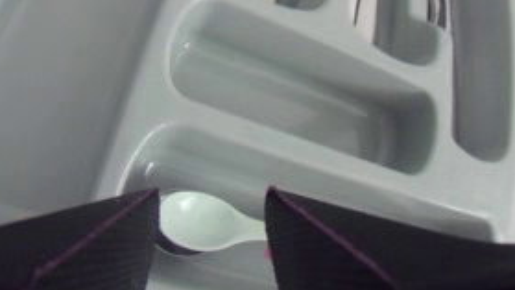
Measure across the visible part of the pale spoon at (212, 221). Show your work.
True size ≈ 2.3 cm
Edges: (212, 196), (212, 252)
Size in pixels = 252 − 196 = 56 px
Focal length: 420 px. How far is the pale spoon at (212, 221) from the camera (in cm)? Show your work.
Depth = focal length × true size / size in pixels = 420 × 2.3 / 56 = 17.2 cm
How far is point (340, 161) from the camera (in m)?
0.16
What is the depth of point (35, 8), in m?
0.18
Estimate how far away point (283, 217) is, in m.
0.09
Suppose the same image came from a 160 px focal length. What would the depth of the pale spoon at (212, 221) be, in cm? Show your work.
Depth = focal length × true size / size in pixels = 160 × 2.3 / 56 = 6.6 cm
